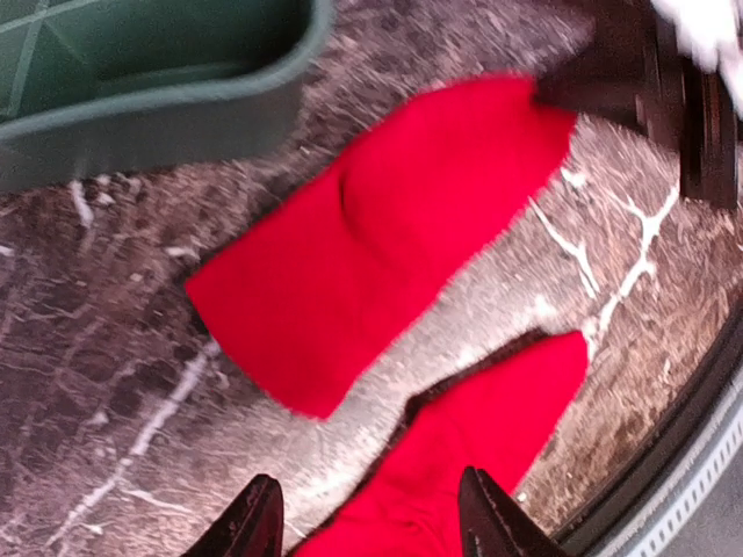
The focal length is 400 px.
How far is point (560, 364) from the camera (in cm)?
18.0
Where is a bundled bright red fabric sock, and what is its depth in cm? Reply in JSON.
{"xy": [310, 295], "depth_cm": 17.4}
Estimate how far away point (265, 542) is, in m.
0.07
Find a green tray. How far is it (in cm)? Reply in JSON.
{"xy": [114, 84], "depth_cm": 16.4}
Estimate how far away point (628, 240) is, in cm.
20.7
